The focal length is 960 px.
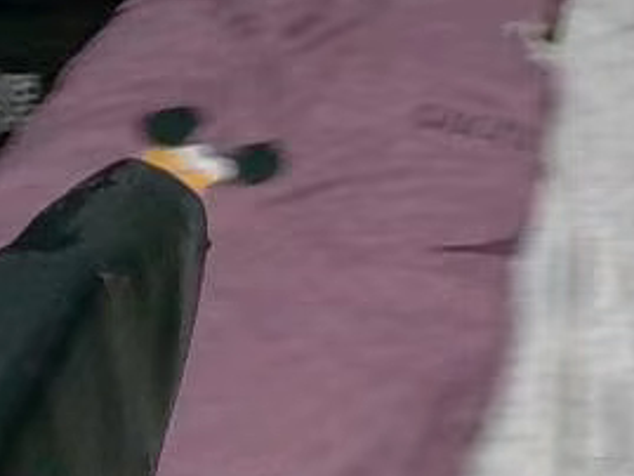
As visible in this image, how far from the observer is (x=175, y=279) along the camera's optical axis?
9.4 cm

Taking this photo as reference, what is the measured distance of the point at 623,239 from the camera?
0.677 meters

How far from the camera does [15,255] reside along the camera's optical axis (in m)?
0.078

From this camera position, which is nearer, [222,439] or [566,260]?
[222,439]

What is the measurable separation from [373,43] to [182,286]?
80.0cm

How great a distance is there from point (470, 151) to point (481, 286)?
14.9 cm

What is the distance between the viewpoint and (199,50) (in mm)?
893

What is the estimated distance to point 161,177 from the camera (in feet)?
0.319

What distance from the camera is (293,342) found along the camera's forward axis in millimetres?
606

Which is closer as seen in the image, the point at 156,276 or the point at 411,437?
the point at 156,276

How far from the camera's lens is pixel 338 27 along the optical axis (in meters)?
0.903

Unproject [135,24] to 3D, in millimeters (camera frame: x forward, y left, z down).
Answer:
(938, 170, -204)

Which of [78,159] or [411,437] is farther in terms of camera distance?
[78,159]

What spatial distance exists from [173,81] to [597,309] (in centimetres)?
43.2

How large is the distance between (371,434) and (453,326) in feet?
0.319

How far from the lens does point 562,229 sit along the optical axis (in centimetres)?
69.2

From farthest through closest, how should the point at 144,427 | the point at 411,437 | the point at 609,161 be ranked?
the point at 609,161 > the point at 411,437 > the point at 144,427

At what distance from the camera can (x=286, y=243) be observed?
2.241 ft

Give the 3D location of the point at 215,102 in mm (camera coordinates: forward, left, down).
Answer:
(832, 84, -116)

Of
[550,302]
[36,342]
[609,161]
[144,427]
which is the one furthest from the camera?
[609,161]

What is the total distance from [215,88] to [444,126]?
208 mm

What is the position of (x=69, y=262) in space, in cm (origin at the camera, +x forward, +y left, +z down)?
(7.7, 1.9, 0.2)

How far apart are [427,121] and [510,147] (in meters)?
0.074
